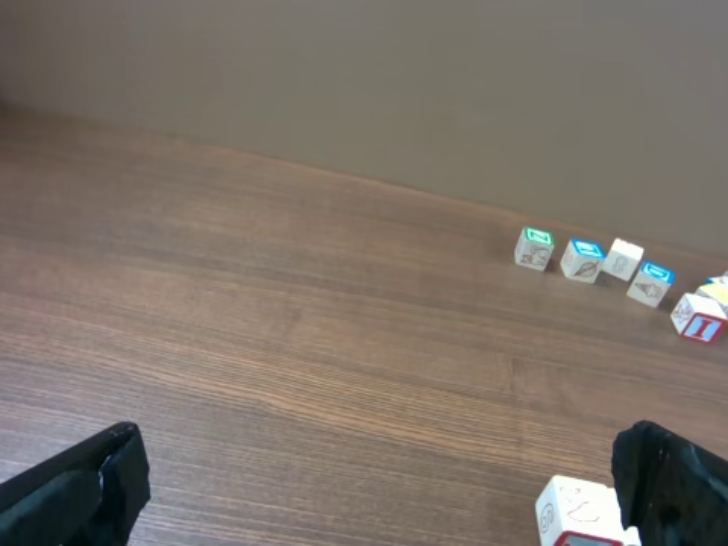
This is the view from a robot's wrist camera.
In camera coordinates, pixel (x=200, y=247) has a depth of 43.0 cm.
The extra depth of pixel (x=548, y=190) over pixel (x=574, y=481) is 33.6 cm.
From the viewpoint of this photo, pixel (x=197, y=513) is 23.8 cm away.
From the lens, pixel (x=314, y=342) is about 35.1 cm away.
